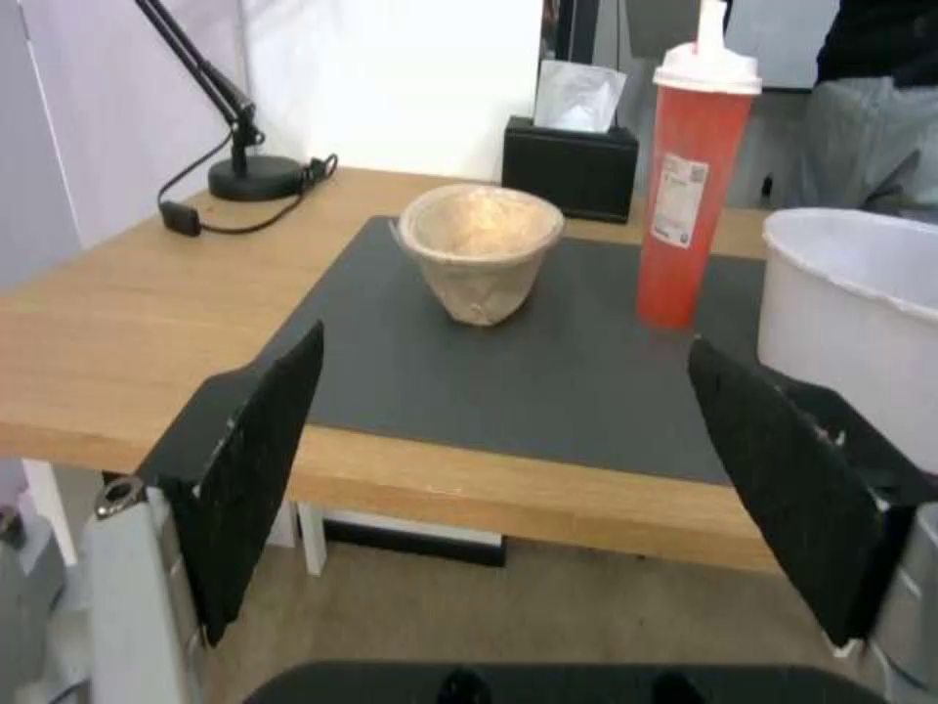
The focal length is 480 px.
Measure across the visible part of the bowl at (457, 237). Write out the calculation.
Physical size ≈ 13.2 cm
Edge pixels: (405, 209), (534, 278)
Size in pixels = √((534 - 405)² + (278 - 209)²) = 146 px
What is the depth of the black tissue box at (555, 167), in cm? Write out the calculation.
Physical size ≈ 19.4 cm
Edge pixels: (503, 162), (633, 175)
Size in pixels = √((633 - 503)² + (175 - 162)²) = 131 px
Depth = focal length × physical size / size in pixels = 480 × 19.4 / 131 = 71.1 cm
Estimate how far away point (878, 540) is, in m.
0.07
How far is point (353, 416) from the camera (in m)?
0.34
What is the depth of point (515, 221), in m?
0.53
